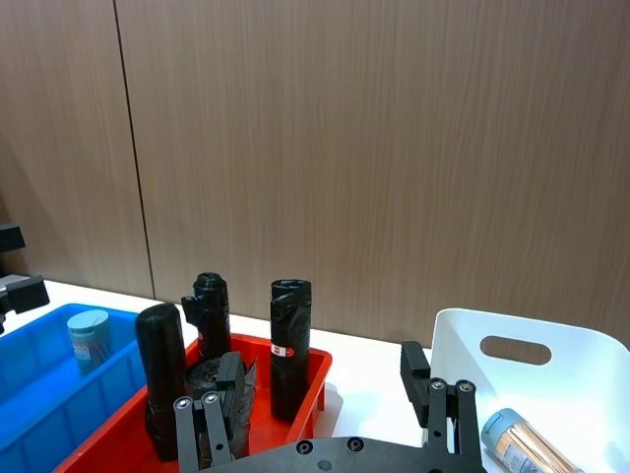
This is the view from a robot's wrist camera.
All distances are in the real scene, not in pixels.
Distance, the point at (239,282) to the point at (529,210)?
Measured in 3D, the distance from the point at (239,282) to the point at (529,210) is 0.458 m.
With the point at (529,210) as zero, what's the depth of the point at (239,282)?
The additional distance from the camera to the point at (239,282), beyond the point at (529,210), is 0.175 m.
How far is the point at (43,92) from me, looking through this camera?
The camera sees the point at (43,92) at a depth of 0.671 m.
How much depth separates the point at (577,24) from the point at (157,137)?
From the viewpoint, the point at (157,137) is farther than the point at (577,24) by approximately 0.210 m.
From the camera, how far is the point at (613,449)?
The camera is separated from the point at (613,449) by 0.394 m.
